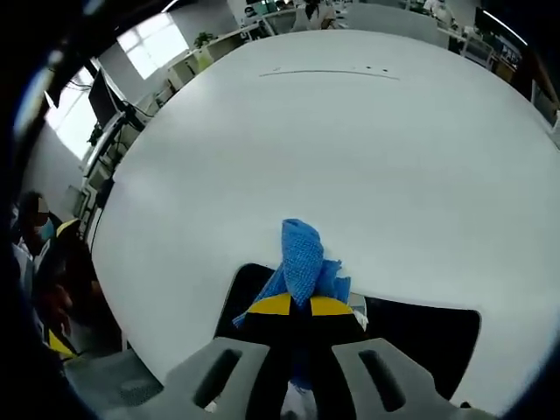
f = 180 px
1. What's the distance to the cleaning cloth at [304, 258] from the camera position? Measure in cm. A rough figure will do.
11 centimetres
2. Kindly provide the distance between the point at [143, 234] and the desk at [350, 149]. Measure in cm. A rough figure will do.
31 centimetres
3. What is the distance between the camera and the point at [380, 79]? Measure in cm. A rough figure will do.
24 centimetres
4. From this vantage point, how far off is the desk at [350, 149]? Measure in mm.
182 millimetres
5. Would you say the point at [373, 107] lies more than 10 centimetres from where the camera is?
yes
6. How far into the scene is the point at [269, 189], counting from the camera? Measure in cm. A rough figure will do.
18 centimetres
